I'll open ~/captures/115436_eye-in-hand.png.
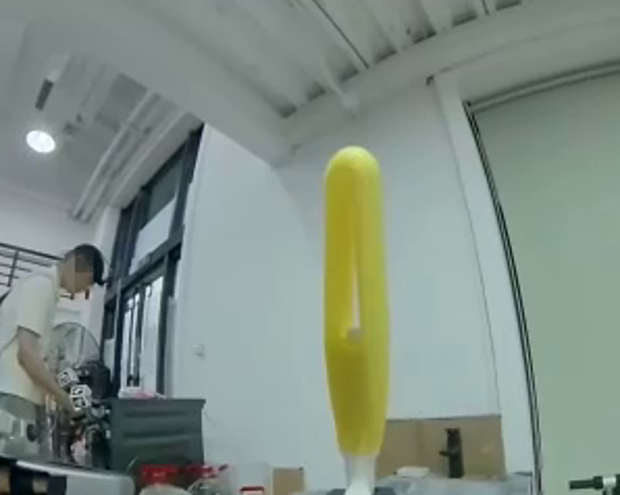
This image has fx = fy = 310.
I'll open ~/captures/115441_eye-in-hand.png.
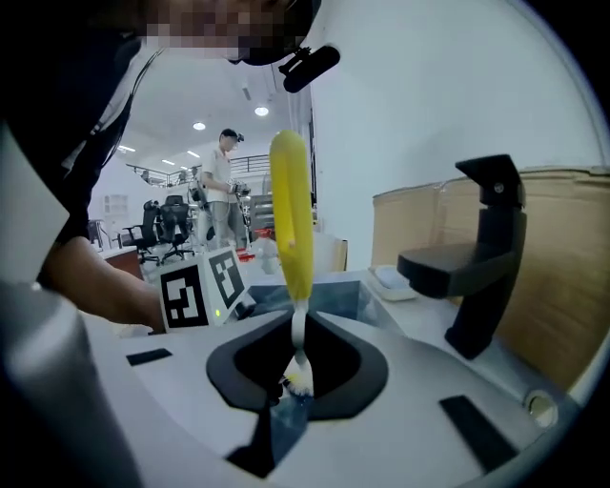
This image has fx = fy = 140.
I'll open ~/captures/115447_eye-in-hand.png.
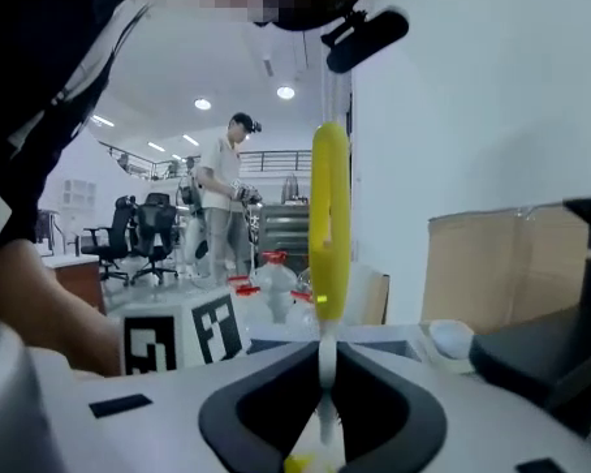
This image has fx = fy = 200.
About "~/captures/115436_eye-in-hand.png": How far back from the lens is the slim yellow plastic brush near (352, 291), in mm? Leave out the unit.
84
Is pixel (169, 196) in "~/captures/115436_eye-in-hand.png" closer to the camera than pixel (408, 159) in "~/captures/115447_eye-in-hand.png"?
no
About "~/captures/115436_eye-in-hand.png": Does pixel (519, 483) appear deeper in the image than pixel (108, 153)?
no
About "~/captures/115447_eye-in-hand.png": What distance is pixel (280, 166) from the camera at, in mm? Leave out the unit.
6469
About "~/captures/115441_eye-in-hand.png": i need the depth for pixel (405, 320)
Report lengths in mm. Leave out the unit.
160
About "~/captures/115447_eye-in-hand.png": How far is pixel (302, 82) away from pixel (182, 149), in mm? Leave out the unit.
4409
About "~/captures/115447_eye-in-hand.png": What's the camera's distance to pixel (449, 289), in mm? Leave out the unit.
330
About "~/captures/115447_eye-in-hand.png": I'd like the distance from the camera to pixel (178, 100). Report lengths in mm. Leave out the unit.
4825
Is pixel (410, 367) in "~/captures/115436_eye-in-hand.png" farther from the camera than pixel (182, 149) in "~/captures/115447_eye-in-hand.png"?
no
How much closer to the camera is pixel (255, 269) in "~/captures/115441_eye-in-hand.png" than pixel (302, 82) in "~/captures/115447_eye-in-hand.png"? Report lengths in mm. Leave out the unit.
3824
